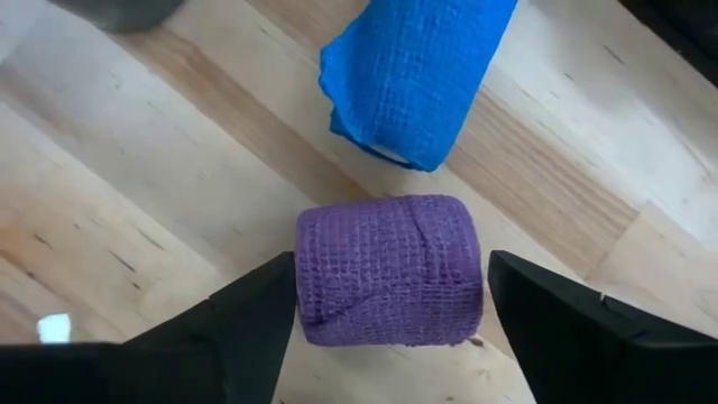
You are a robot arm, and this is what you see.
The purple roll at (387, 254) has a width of fifty millimetres.
